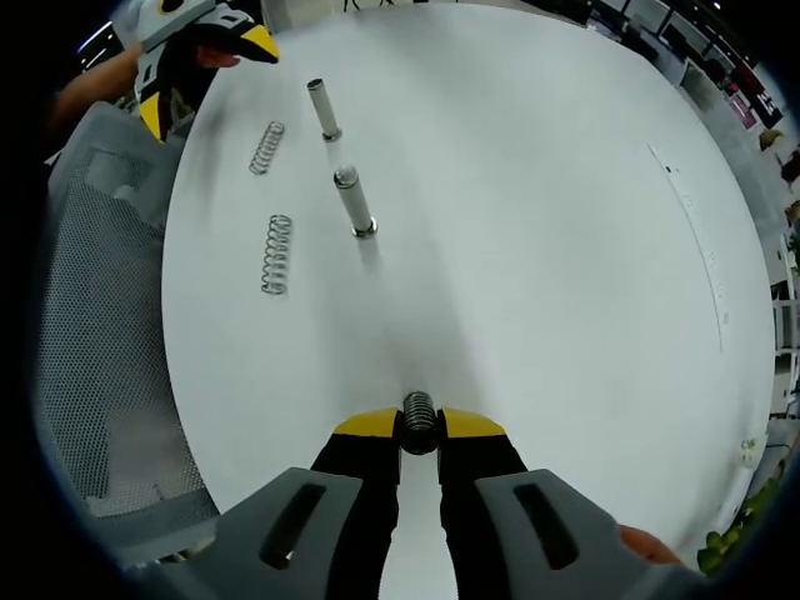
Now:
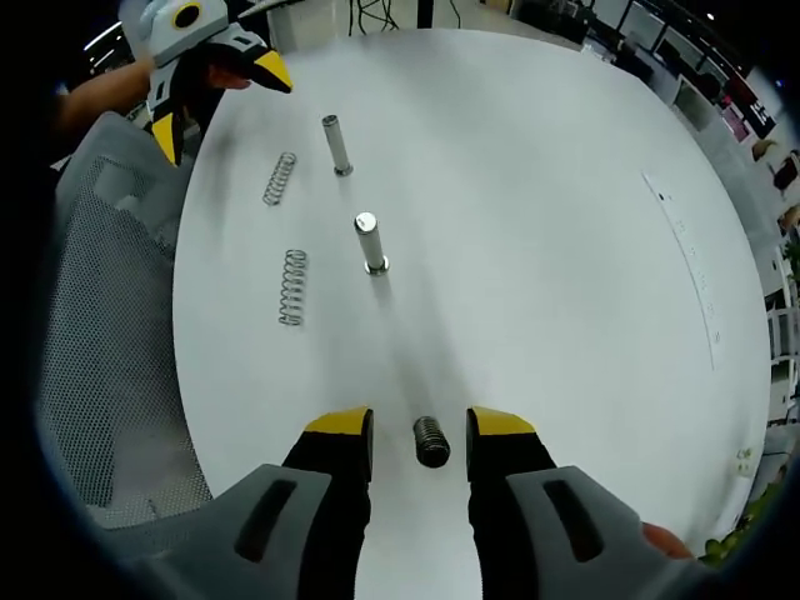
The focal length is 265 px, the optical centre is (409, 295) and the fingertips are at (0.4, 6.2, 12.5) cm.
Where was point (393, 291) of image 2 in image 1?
[381, 255]
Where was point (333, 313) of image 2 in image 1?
[317, 279]
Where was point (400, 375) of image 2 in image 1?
[390, 345]
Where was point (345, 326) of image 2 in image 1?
[330, 293]
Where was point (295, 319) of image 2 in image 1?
[279, 287]
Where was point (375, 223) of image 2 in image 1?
[356, 176]
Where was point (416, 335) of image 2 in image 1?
[407, 301]
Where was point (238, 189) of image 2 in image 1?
[226, 162]
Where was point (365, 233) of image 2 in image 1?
[346, 187]
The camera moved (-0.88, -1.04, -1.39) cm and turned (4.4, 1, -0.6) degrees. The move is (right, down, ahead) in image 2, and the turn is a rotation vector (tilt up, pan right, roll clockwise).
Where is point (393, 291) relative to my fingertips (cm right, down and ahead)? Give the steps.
Match in image 1: (381, 255)
Lens distortion: small
Without the rotation = (381, 255) rotated by (-4.4, -1, 0.6) degrees = (377, 275)
Disparity in x = 377 − 393 = -16 px
Pixels from centre = 377 − 409 = -32 px
Depth = (focal length × move right − pixels from centre × move ahead) ÷ disparity = (265 × (-0.88) − (-32) × (-1.39)) ÷ (-16) = (-233.2 − 44.48) ÷ (-16) = -277.68 ÷ (-16) = 17.4 cm
Right of the camera = (x − centre x) × depth ÷ focal length = (393 − 409) × 17.4 ÷ 265 = -1.1 cm
Down from the camera = (y − centre y) × depth ÷ focal length = (291 − 295) × 17.4 ÷ 265 = -0.3 cm
Offset = (right, down, depth) − fingertips = (-1.1, -0.3, 17.4) − (0.4, 6.2, 12.5) = (-1.5, -6.5, 4.9) cm
Between the fingers? no
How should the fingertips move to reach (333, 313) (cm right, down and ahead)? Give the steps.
Match in image 1: (317, 279)
Lens distortion: small
Without the rotation = (317, 279) rotated by (-4.4, -1, 0.6) degrees = (312, 298)
Disparity in x = 312 − 333 = -21 px
Pixels from centre = 312 − 409 = -97 px
Depth = (focal length × move right − pixels from centre × move ahead) ÷ disparity = (265 × (-0.88) − (-97) × (-1.39)) ÷ (-21) = (-233.2 − 134.83) ÷ (-21) = -368.03 ÷ (-21) = 17.5 cm
Right of the camera ≈ -5.2 cm
Down from the camera ≈ 1.2 cm
Offset = (right, down, depth) − fingertips = (-5.2, 1.2, 17.5) − (0.4, 6.2, 12.5) = (-5.6, -5.0, 5.0) cm
Between the fingers? no
